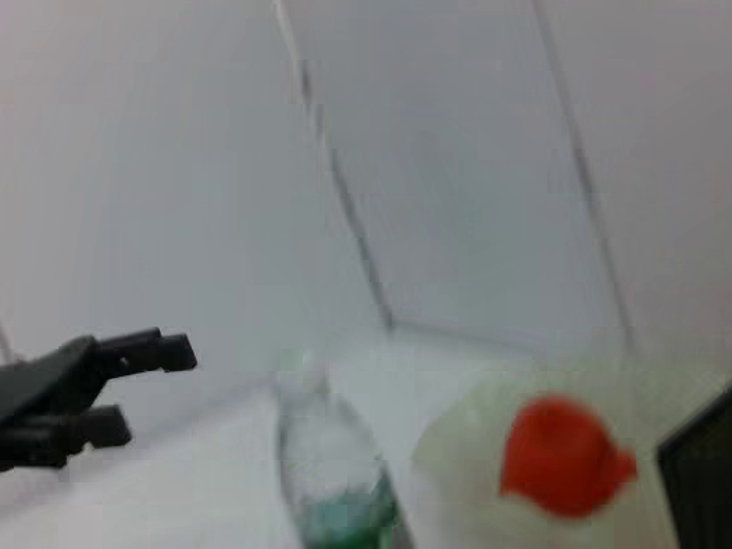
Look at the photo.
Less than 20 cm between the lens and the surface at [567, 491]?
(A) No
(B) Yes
A

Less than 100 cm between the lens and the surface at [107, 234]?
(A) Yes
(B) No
A

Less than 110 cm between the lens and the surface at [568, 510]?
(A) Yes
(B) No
A

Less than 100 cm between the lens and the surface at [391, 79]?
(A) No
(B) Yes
B

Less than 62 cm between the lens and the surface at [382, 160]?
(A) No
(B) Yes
A

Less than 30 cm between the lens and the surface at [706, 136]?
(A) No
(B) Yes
A

